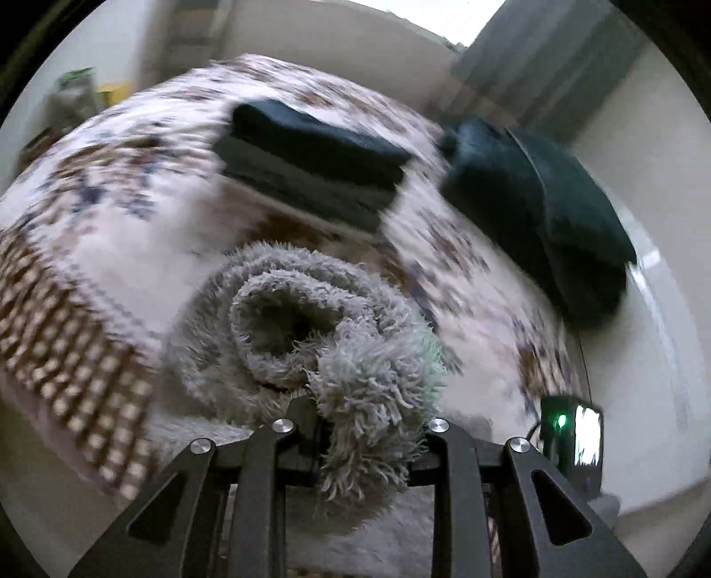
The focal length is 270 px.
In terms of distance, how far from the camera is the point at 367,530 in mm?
265

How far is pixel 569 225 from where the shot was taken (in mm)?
591

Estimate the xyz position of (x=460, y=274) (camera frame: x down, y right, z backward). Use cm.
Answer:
(-6.6, 24.4, -62.4)

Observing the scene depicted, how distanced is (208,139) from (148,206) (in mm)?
277

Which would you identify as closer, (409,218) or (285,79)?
(409,218)

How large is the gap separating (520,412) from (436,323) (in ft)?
0.933

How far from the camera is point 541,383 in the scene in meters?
0.555

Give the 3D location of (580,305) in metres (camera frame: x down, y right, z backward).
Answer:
(0.014, 0.713, -0.666)

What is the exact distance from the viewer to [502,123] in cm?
131.7

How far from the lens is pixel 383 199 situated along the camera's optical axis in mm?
475

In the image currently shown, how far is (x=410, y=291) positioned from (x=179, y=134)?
706 millimetres

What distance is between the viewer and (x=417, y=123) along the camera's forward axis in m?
1.157

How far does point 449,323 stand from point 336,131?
41.0 centimetres

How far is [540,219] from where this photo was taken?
25.85 inches

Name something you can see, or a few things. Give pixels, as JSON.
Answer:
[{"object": "pants", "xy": [311, 320]}]

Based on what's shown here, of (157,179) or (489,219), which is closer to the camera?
(157,179)

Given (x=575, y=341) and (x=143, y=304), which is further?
(x=575, y=341)

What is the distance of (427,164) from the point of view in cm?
89.1
